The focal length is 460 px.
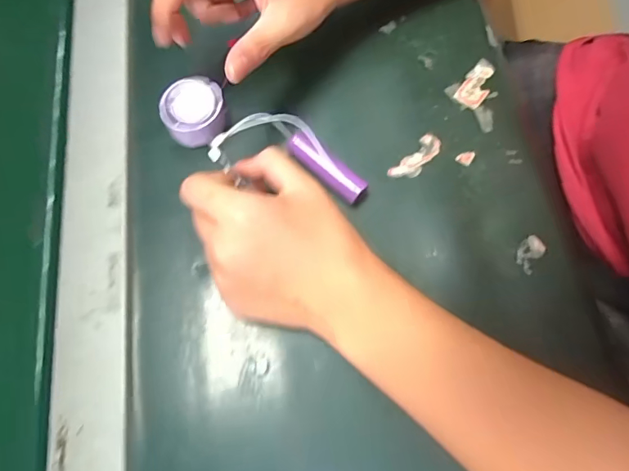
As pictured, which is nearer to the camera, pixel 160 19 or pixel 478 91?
pixel 160 19

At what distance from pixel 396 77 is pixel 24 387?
0.821 meters

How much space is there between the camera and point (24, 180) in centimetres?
78.8

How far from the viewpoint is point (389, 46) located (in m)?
0.376

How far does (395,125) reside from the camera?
358 millimetres

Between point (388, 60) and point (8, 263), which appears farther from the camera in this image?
point (8, 263)

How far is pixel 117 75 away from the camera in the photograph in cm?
36.7

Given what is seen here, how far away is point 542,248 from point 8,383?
861 millimetres

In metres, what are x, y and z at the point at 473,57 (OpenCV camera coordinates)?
(0.126, -0.144, 0.374)

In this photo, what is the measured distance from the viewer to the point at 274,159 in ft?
0.976

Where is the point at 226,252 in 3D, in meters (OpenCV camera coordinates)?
(-0.051, 0.009, 0.266)

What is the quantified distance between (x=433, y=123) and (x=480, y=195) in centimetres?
6.4

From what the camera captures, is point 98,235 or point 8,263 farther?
point 8,263

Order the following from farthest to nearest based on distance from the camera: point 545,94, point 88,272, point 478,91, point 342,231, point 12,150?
point 12,150, point 545,94, point 478,91, point 88,272, point 342,231

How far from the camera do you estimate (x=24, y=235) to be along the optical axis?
0.813 metres

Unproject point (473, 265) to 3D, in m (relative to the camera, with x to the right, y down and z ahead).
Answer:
(0.105, 0.018, 0.331)

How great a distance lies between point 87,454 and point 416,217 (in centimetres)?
26.6

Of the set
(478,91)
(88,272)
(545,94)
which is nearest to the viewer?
(88,272)

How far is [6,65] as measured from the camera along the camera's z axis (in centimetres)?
67.8

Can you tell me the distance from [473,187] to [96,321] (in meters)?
0.282

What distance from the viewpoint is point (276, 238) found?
10.53 inches

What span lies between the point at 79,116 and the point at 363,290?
0.891ft

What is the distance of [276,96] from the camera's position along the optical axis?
36.7cm
